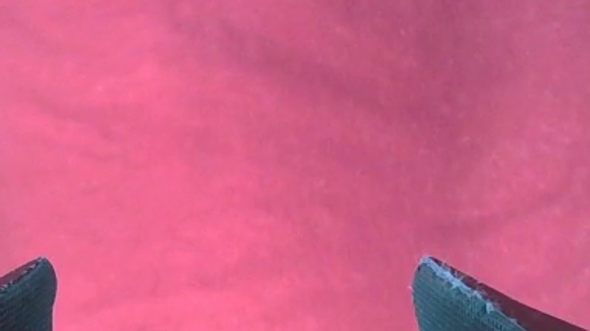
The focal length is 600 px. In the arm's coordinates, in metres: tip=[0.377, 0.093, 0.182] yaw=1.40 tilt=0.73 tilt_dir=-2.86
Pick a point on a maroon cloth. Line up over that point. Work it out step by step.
Maroon cloth: pixel (231, 70)
Where the gripper would land: (358, 166)
Error right in the image ≈ -0.067 m
Error up in the image ≈ 0.045 m
Image right, in the arm's axes = (cos(yaw), sin(yaw)) = (cos(1.40), sin(1.40)) = (0.170, 0.985)
Image up, in the arm's axes = (-sin(yaw), cos(yaw)) = (-0.985, 0.170)
Move = error right * image right + error up * image up = -0.067 * (0.170, 0.985) + 0.045 * (-0.985, 0.170) = (-0.056, -0.058) m
Goal = tip + move = (0.377, 0.093) + (-0.056, -0.058) = (0.321, 0.035) m
Length of the move = sqrt((-0.056)^2 + (-0.058)^2) = 0.081 m
Already lined up (within 0.02 m)? 0.081 >= 0.02, so no
